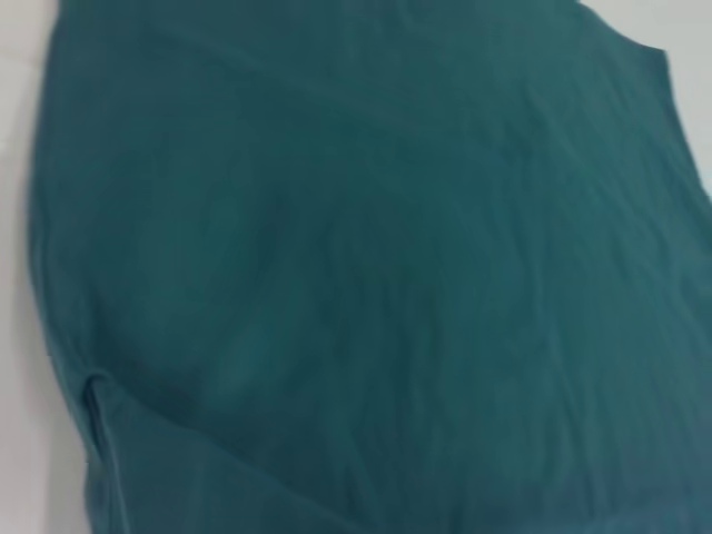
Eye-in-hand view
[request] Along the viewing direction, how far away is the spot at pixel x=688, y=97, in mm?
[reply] 662 mm
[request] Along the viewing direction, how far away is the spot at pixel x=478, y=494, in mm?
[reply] 290 mm
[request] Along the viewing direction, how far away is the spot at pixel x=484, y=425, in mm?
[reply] 309 mm
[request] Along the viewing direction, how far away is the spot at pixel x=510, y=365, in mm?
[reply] 338 mm
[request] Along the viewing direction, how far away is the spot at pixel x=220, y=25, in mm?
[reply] 321 mm
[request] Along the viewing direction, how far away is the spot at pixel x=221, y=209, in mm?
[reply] 276 mm
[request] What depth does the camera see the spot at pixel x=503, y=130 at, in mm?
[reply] 432 mm
